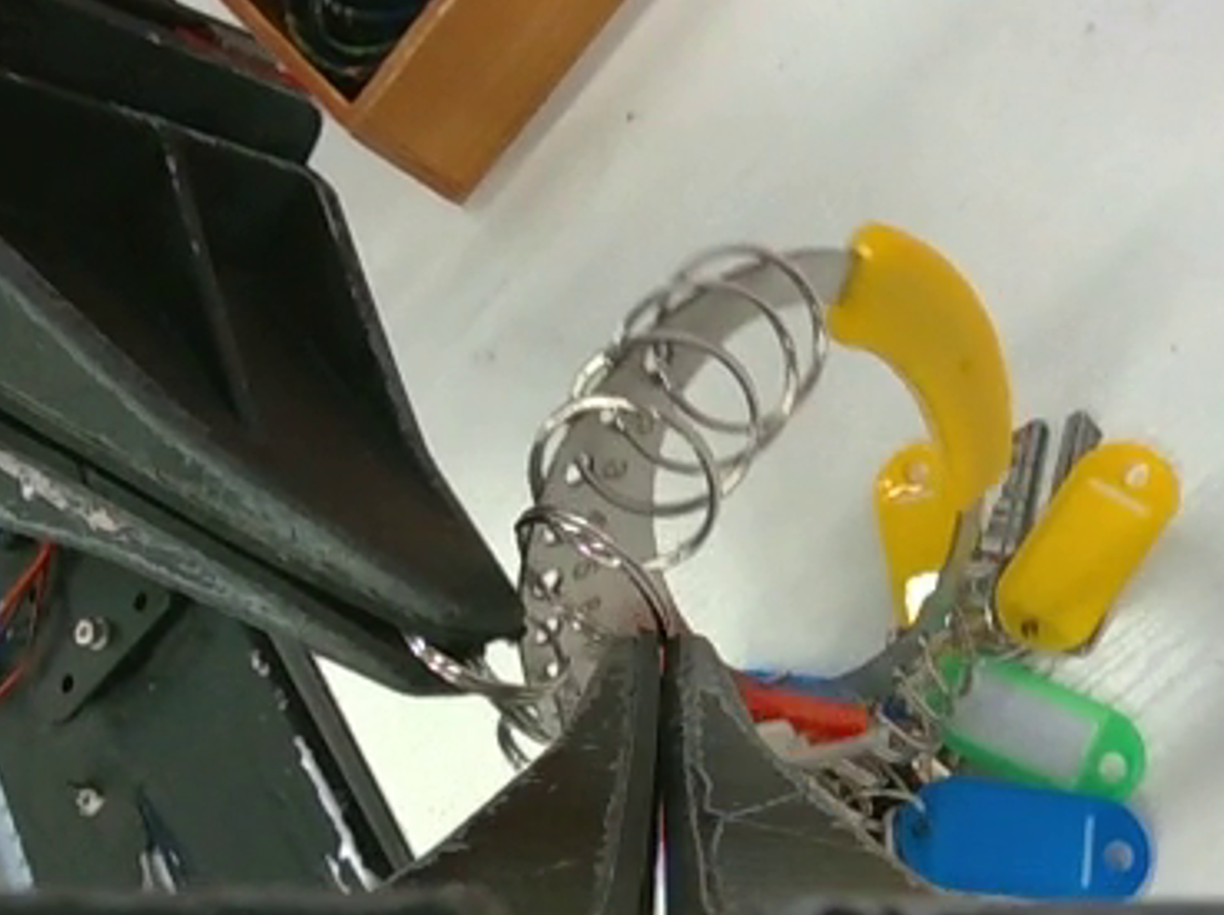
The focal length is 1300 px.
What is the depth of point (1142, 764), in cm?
25.8
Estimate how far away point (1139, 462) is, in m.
0.267
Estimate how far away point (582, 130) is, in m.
0.375
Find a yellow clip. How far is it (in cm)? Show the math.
Location: (1119, 495)
Edges: (1024, 638), (1150, 451)
Span in pixels = √((1150 − 1024)² + (638 − 451)²) = 225 px
Actual span ≈ 4.7 cm
Depth = focal length × actual span / span in pixels = 1300 × 4.7 / 225 = 27.2 cm
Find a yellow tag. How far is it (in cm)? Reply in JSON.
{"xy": [913, 512], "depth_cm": 28.9}
